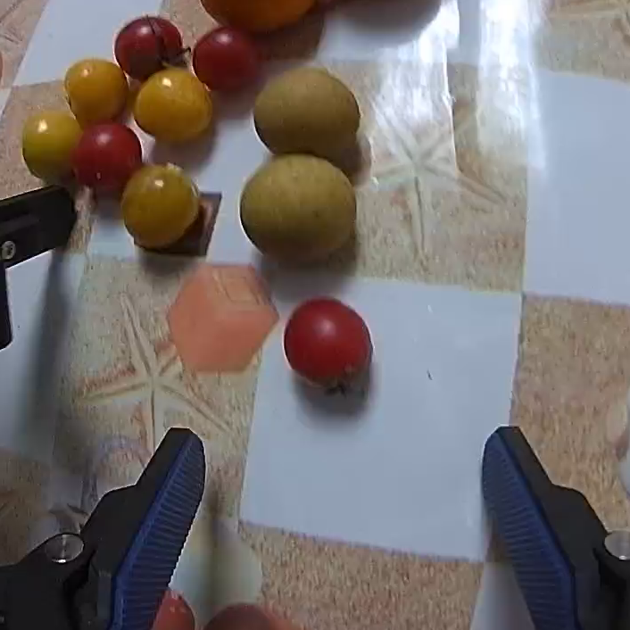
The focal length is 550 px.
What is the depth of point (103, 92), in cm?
15.0
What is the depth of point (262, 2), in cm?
13.8
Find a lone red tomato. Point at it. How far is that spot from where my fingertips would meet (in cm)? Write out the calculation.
Where the fingertips would meet: pixel (346, 451), depth ≈ 12.9 cm
Lone red tomato: pixel (326, 340), depth ≈ 12.0 cm
Ahead = object depth - fingertip depth = 12.0 - 12.9 = -0.9 cm
Right of the fingertips ≈ -0.5 cm
Down from the fingertips ≈ -2.8 cm
Distance = sqrt(ahead^2 + right^2 + down^2) = sqrt((-0.9)^2 + (-0.5)^2 + (-2.8)^2) = 3.0 cm
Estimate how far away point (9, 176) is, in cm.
17.0
